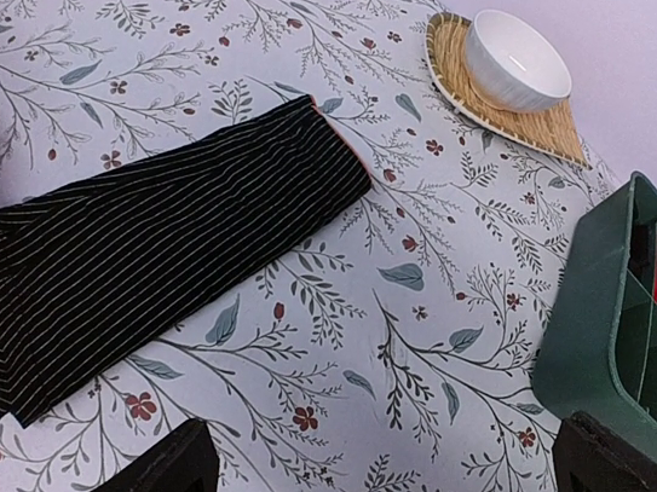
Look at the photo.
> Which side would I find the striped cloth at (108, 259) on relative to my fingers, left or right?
Left
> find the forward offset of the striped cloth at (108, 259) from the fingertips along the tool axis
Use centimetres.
About 9.7 centimetres
